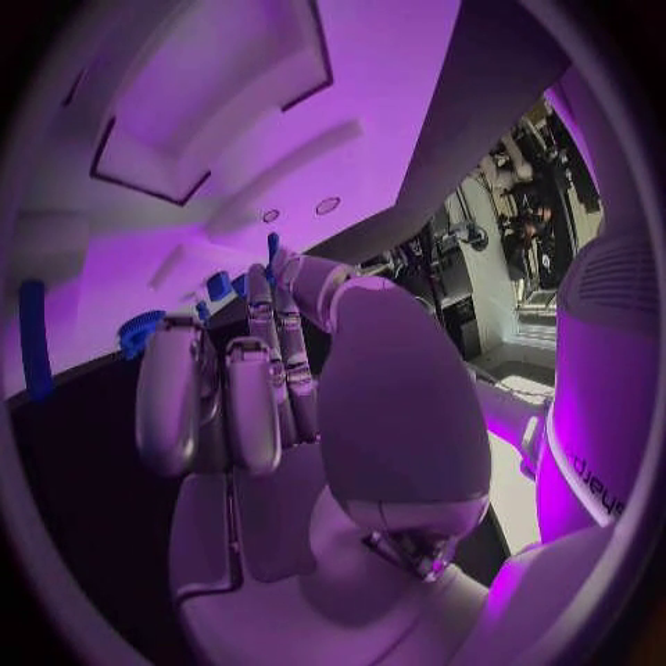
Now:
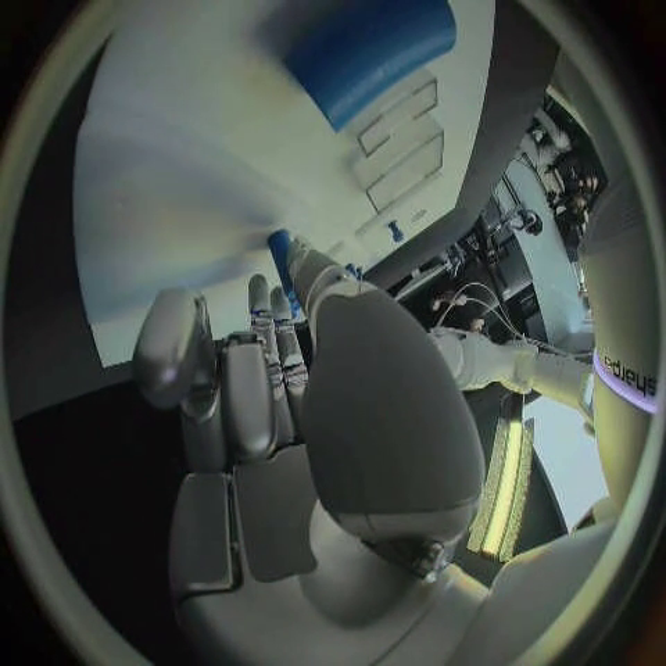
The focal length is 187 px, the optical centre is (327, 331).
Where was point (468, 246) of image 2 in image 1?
[410, 250]
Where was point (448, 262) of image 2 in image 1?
[391, 262]
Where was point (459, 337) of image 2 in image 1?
hidden
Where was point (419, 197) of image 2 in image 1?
[323, 175]
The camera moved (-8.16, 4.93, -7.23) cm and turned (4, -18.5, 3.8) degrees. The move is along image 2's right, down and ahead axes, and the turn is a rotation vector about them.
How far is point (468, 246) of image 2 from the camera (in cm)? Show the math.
Same point in image 1: (410, 250)
Lens distortion: too large to triangulate
Depth ~ 58.0 cm
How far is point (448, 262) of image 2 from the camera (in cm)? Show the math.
Same point in image 1: (391, 262)
Lens distortion: too large to triangulate
Depth ~ 126.8 cm
